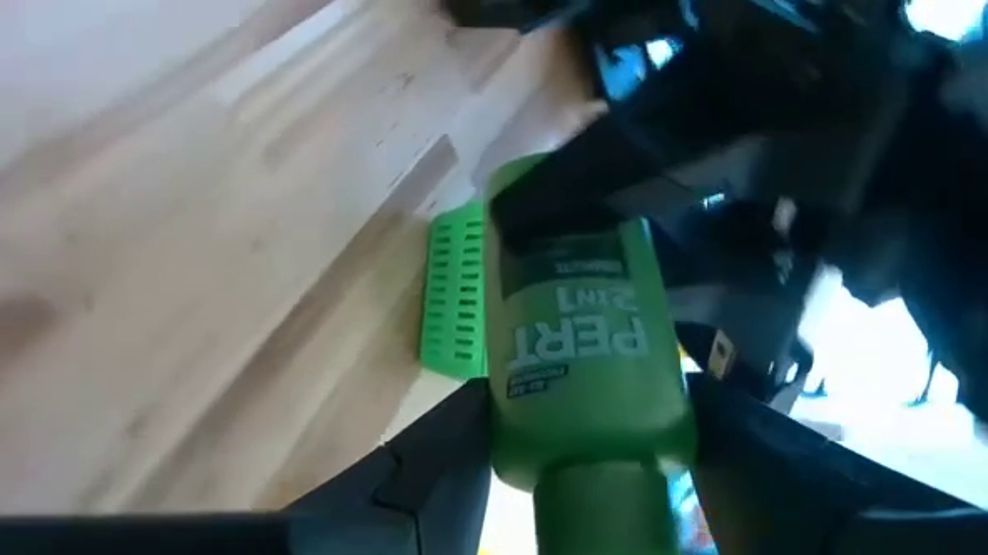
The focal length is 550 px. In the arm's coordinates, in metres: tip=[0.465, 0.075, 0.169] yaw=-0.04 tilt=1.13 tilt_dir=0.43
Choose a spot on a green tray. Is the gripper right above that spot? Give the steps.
Green tray: pixel (453, 293)
Spot straight below the gripper: (148, 368)
Offset right in the image ≈ 0.127 m
Offset up in the image ≈ 0.034 m
Image right, in the arm's axes = (cos(yaw), sin(yaw)) = (cos(-0.04), sin(-0.04)) = (0.999, -0.040)
Image up, in the arm's axes = (-sin(yaw), cos(yaw)) = (0.040, 0.999)
Move = offset right * image right + offset up * image up = 0.127 * (0.999, -0.040) + 0.034 * (0.040, 0.999) = (0.128, 0.029) m
Goal = tip + move = (0.465, 0.075) + (0.128, 0.029) = (0.593, 0.104) m
Distance to move = sqrt(0.128^2 + 0.029^2) = 0.131 m
Lined up (within 0.02 m)? 0.131 >= 0.02, so no
